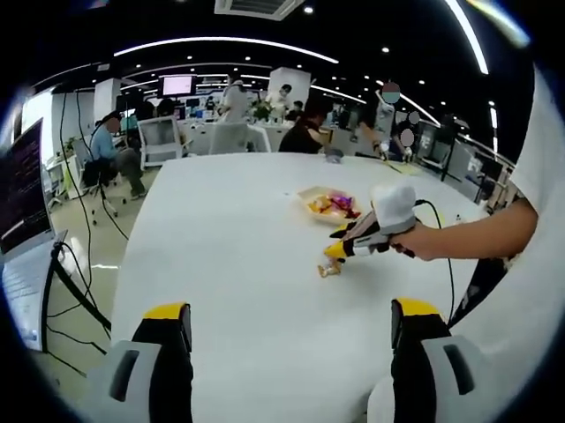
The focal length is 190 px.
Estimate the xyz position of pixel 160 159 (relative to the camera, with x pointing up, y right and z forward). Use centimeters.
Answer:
(59.0, -130.3, 152.8)

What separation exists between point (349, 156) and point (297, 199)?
100.1cm

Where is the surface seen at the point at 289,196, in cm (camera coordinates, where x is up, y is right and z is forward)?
(6.9, 0.5, 62.4)

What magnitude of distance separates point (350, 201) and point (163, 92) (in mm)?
2740

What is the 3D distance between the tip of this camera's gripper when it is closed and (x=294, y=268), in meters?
0.24

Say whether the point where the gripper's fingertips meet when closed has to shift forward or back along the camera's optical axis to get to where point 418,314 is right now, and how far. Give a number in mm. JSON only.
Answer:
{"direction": "back", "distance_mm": 52}

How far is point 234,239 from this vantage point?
1.338 feet

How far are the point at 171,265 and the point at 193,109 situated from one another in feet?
21.71

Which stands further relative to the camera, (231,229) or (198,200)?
(198,200)

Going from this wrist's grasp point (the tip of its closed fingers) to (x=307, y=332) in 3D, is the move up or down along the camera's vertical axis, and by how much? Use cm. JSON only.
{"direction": "down", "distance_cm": 12.5}

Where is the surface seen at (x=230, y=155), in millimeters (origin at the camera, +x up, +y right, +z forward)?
(352, -326, 1004)

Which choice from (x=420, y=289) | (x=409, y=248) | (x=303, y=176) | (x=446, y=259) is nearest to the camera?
(x=409, y=248)

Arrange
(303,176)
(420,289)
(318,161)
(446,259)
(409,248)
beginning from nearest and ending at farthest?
(409,248)
(420,289)
(446,259)
(303,176)
(318,161)

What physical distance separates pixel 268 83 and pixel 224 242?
21.815ft

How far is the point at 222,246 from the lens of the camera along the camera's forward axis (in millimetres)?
383

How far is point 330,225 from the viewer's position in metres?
0.51

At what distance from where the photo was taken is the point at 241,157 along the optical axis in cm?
98.0

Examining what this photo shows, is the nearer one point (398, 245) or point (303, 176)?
point (398, 245)

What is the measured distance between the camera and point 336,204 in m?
0.57

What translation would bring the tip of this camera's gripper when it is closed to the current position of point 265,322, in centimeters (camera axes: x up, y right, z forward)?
(-11.1, -3.1, 12.6)

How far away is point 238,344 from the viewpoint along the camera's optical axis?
0.21 metres

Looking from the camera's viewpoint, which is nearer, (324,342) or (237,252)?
(324,342)

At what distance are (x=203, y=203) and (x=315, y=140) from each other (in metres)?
0.98

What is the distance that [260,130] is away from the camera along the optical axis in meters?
1.08

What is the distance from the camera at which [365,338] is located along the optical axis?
0.23 metres

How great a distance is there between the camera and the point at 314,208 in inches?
21.62

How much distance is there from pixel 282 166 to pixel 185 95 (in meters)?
2.35
